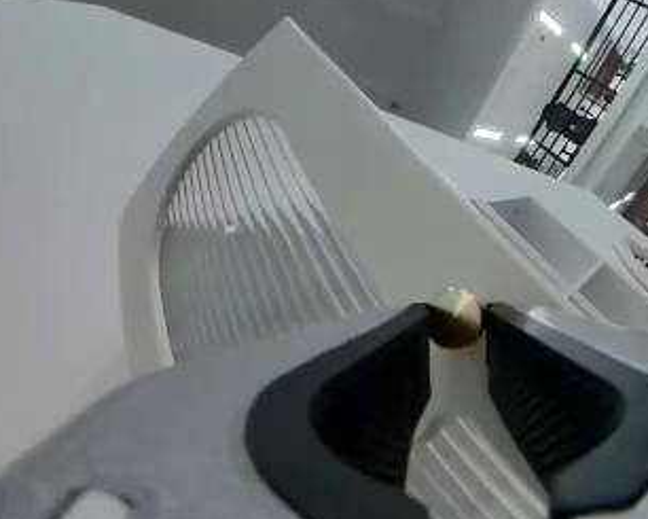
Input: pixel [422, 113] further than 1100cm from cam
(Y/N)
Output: N
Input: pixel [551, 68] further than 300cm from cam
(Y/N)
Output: Y
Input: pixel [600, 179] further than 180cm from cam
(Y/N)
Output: Y
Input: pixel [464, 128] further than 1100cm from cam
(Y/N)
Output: N
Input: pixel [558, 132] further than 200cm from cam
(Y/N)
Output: Y
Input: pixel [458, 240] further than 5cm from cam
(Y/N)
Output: Y
